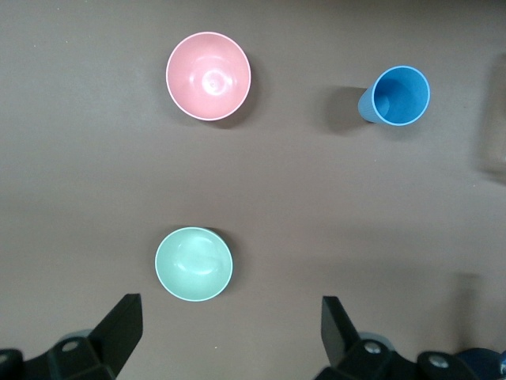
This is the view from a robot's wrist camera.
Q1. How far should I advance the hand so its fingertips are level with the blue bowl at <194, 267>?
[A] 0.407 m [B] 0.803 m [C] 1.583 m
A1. A

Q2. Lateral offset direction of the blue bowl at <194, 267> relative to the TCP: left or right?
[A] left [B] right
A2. A

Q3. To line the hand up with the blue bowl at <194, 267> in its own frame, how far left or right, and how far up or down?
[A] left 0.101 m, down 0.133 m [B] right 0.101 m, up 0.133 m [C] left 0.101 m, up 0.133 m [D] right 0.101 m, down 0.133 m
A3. A

